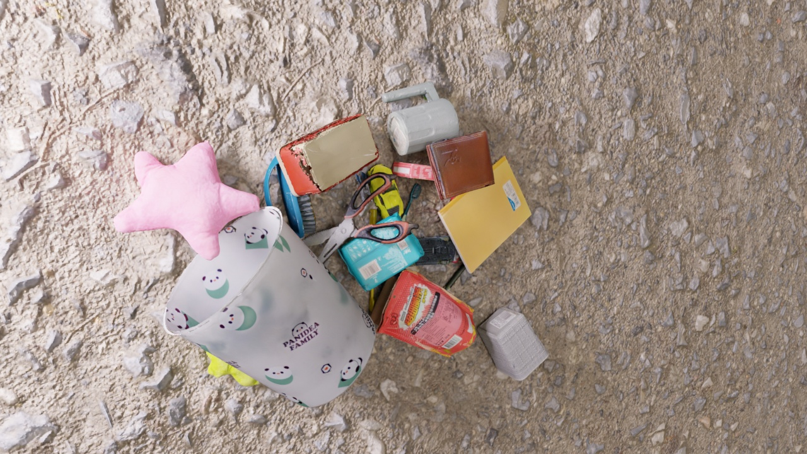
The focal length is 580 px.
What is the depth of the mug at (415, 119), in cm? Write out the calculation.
Edges: (386, 129), (455, 110)
Physical span ≈ 12.8 cm
Span in pixels = √((455 − 386)² + (129 − 110)²) = 72 px
Distance = focal length × physical span / span in pixels = 580 × 12.8 / 72 = 103.1 cm
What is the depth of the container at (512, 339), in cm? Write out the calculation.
Edges: (492, 313), (530, 374)
Physical span ≈ 14.7 cm
Span in pixels = √((530 − 492)² + (374 − 313)²) = 72 px
Distance = focal length × physical span / span in pixels = 580 × 14.7 / 72 = 118.4 cm
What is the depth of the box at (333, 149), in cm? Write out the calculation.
Edges: (285, 177), (372, 136)
Physical span ≈ 15.6 cm
Span in pixels = √((372 − 285)² + (177 − 136)²) = 96 px
Distance = focal length × physical span / span in pixels = 580 × 15.6 / 96 = 94.2 cm
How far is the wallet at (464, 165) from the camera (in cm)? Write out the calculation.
Edges: (433, 172), (491, 158)
Physical span ≈ 10.5 cm
Span in pixels = √((491 − 433)² + (172 − 158)²) = 60 px
Distance = focal length × physical span / span in pixels = 580 × 10.5 / 60 = 101.5 cm
